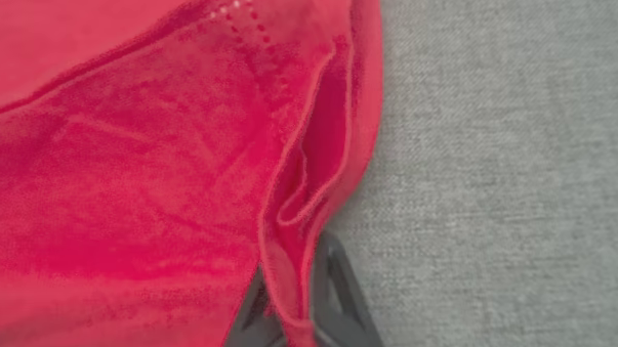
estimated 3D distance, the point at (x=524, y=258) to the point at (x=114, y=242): 3.5 inches
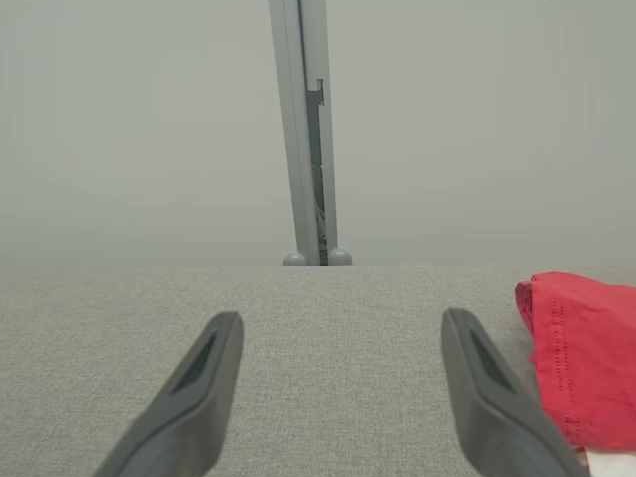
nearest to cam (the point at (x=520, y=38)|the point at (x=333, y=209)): the point at (x=520, y=38)
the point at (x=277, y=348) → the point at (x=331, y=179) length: 17.5 inches
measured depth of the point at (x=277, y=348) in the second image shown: 14.2 inches
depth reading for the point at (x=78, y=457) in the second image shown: 10.9 inches
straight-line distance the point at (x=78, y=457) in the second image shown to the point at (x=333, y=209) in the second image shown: 22.1 inches
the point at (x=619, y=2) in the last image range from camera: 24.6 inches
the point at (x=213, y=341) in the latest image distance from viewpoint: 3.7 inches
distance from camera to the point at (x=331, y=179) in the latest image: 30.2 inches
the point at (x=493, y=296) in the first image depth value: 3.9 inches
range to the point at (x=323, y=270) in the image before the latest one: 3.5 inches
